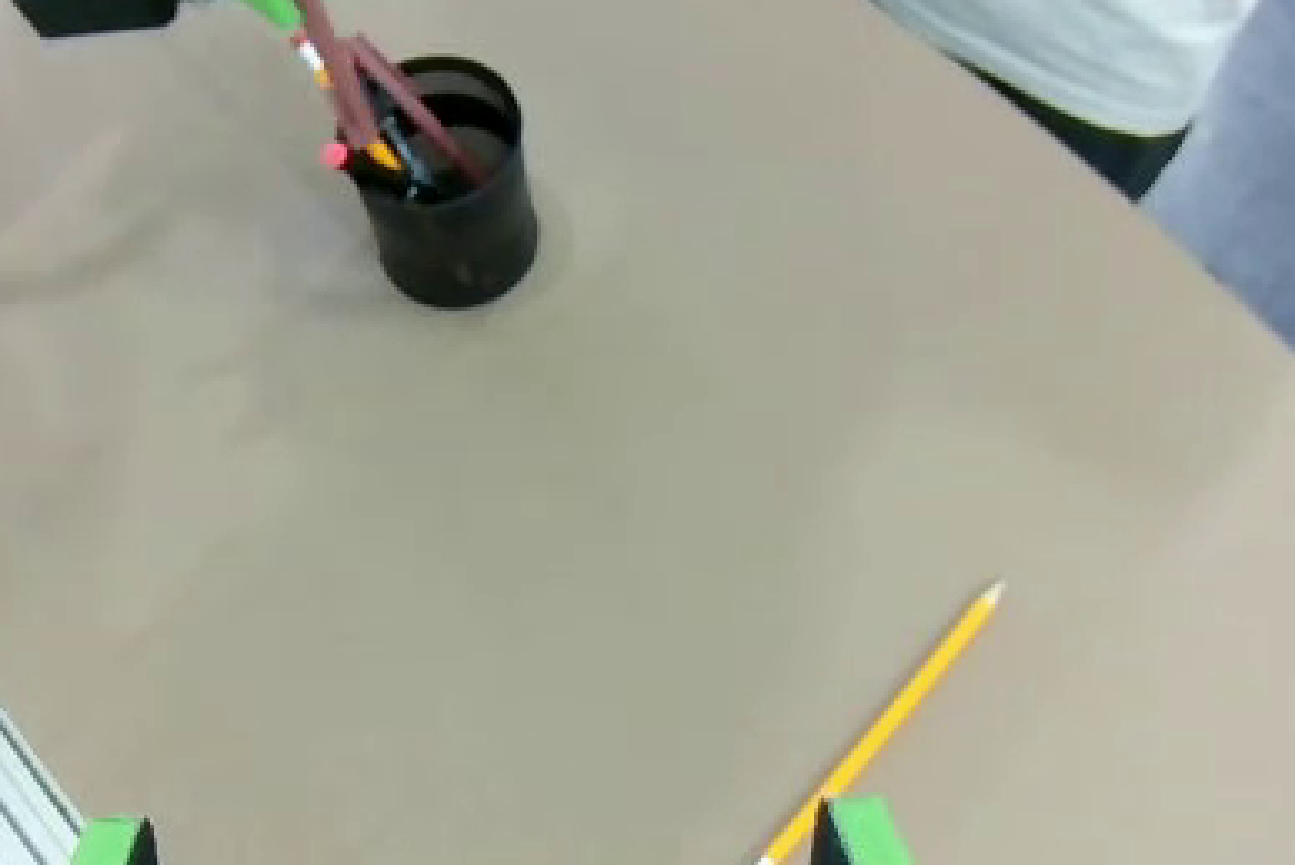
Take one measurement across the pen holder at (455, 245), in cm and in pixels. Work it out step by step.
Physical span ~ 12.0 cm
Edge pixels: (425, 57), (460, 304)
Span in pixels = sqrt((460 - 425)**2 + (304 - 57)**2) = 249 px
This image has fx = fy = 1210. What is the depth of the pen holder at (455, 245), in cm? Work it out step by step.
Depth = focal length * physical span / span in pixels = 1210 * 12.0 / 249 = 58.3 cm
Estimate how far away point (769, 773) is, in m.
0.511
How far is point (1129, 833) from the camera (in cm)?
47.8
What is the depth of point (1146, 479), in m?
0.527
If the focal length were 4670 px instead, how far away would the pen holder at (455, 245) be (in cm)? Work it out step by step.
Depth = focal length * physical span / span in pixels = 4670 * 12.0 / 249 = 225.1 cm
